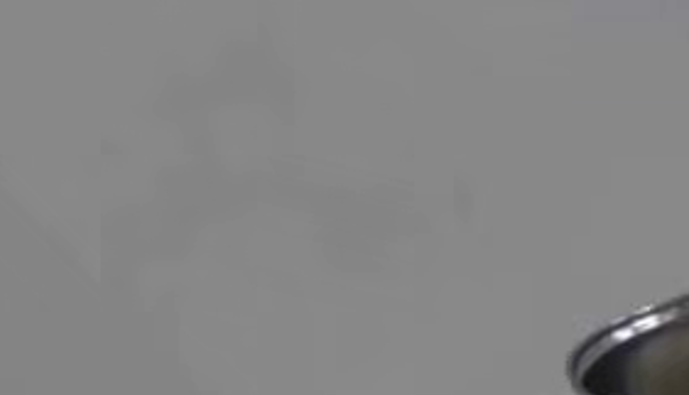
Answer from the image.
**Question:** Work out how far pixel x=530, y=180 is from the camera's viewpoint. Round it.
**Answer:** 66 cm

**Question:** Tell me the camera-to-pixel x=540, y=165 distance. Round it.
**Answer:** 66 cm

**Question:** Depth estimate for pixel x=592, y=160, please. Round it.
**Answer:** 67 cm

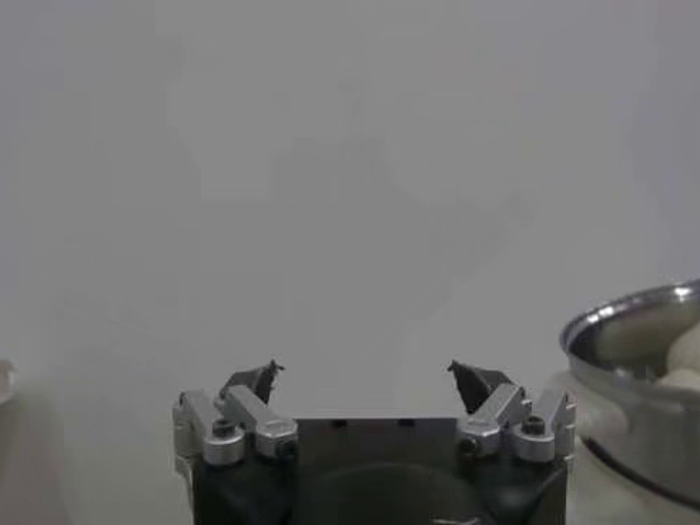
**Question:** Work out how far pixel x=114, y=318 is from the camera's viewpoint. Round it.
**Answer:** 62 cm

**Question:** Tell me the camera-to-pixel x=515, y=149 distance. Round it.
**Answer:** 62 cm

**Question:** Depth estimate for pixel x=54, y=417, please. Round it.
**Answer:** 63 cm

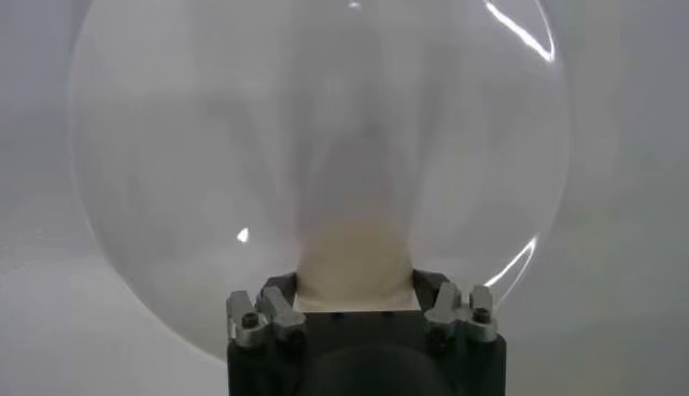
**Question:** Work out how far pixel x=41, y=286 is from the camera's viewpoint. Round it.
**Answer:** 23 cm

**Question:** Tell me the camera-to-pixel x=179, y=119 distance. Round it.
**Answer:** 22 cm

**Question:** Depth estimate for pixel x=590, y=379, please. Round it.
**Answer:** 31 cm

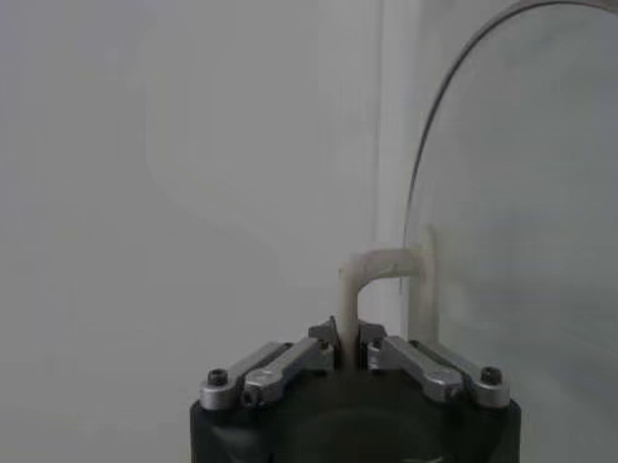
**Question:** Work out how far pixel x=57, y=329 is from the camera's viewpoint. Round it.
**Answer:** 51 cm

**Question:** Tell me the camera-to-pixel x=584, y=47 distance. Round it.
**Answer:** 19 cm

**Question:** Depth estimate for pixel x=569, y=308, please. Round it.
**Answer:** 20 cm

